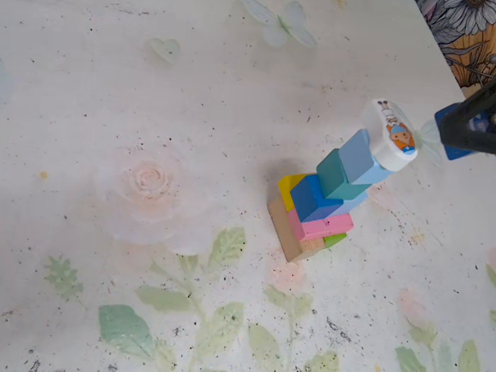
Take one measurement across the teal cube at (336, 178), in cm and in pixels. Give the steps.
Physical size: about 3.9 cm
Endpoints: (321, 161), (352, 198)
Size in pixels = sqrt((352 - 321)^2 + (198 - 161)^2) = 48 px
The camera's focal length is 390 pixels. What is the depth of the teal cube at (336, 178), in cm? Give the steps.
Distance = focal length * physical size / size in pixels = 390 * 3.9 / 48 = 31.7 cm
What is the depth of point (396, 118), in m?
0.286
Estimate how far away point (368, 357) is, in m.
0.380
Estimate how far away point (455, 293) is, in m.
0.463
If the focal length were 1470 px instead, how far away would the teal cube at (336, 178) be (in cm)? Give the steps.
Distance = focal length * physical size / size in pixels = 1470 * 3.9 / 48 = 119.4 cm
